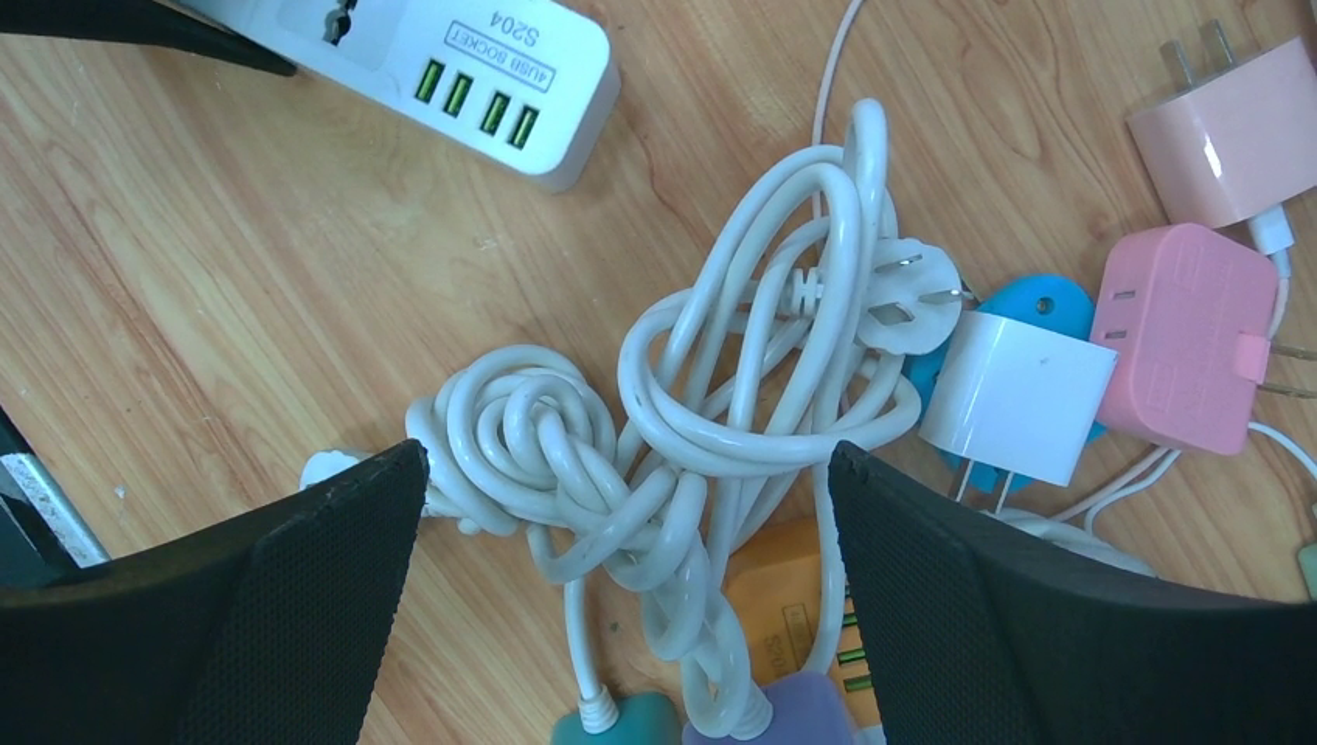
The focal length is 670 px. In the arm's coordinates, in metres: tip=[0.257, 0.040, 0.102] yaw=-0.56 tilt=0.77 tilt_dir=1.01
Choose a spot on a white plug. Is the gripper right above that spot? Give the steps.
White plug: at (917, 295)
Spot straight below the gripper: (630, 434)
Offset right in the image ≈ 0.079 m
Offset up in the image ≈ 0.036 m
Image right, in the arm's axes = (cos(yaw), sin(yaw)) = (cos(-0.56), sin(-0.56)) = (0.847, -0.531)
Image up, in the arm's axes = (-sin(yaw), cos(yaw)) = (0.531, 0.847)
Move = offset right × image right + offset up × image up = 0.079 × (0.847, -0.531) + 0.036 × (0.531, 0.847) = (0.086, -0.011) m
Goal = tip + move = (0.257, 0.040) + (0.086, -0.011) = (0.343, 0.029) m
Distance to move = √(0.086² + (-0.011)²) = 0.087 m
Lined up (within 0.02 m)? 0.087 ≥ 0.02, so no
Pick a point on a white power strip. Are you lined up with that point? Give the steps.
White power strip: at (496, 69)
Spot straight below the gripper: (630, 434)
Offset right in the image ≈ -0.041 m
Offset up in the image ≈ 0.103 m
Image right, in the arm's axes = (cos(yaw), sin(yaw)) = (cos(-0.56), sin(-0.56)) = (0.847, -0.531)
Image up, in the arm's axes = (-sin(yaw), cos(yaw)) = (0.531, 0.847)
Move = offset right × image right + offset up × image up = -0.041 × (0.847, -0.531) + 0.103 × (0.531, 0.847) = (0.020, 0.109) m
Goal = tip + move = (0.257, 0.040) + (0.020, 0.109) = (0.277, 0.149) m
Distance to move = √(0.020² + 0.109²) = 0.111 m
Lined up (within 0.02 m)? 0.111 ≥ 0.02, so no
